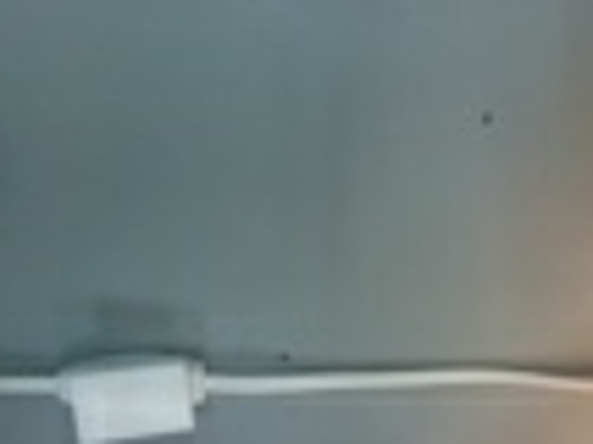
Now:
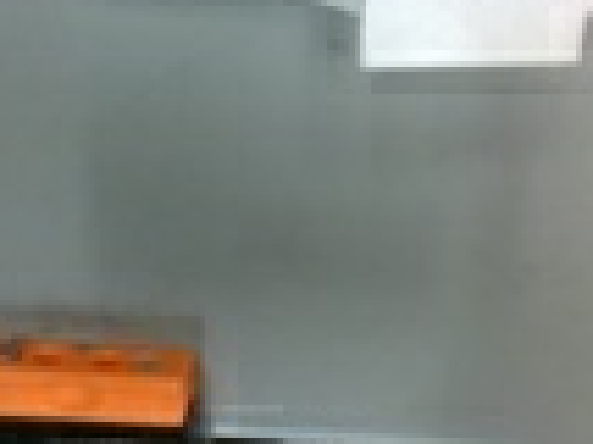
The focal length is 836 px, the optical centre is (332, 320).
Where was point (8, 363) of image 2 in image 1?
out of view
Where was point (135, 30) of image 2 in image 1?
out of view
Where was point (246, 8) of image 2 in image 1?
[35, 396]
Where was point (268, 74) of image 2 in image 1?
[52, 425]
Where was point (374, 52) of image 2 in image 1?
[85, 436]
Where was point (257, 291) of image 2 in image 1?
out of view
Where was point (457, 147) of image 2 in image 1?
out of view
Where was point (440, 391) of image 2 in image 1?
out of view
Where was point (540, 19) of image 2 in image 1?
[166, 414]
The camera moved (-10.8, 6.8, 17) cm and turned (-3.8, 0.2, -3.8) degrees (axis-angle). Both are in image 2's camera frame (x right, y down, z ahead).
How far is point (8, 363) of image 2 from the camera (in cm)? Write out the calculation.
Match in image 1: out of view, so can't triangulate
Depth by eye ≈ 21.4 cm
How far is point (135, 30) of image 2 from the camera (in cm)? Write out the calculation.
Match in image 1: out of view, so can't triangulate
Depth by eye ≈ 18.7 cm
